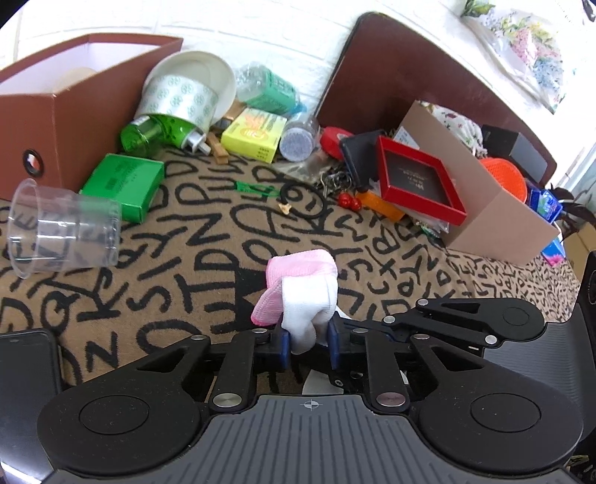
How far does pixel (534, 161) lie from the point of view of this shot?

Roughly 32.6 centimeters.

How far does pixel (409, 263) lie from the point of view of this shot?

Roughly 30.0 centimeters.

How far does pixel (273, 221) lie from the point of view of this shot?

Roughly 25.5 centimeters.

How far does pixel (402, 257) lie from the point of view of this shot?

Roughly 30.2 centimeters.

How far does pixel (295, 14) lie from the point of view of this shot?

Roughly 32.7 centimeters.

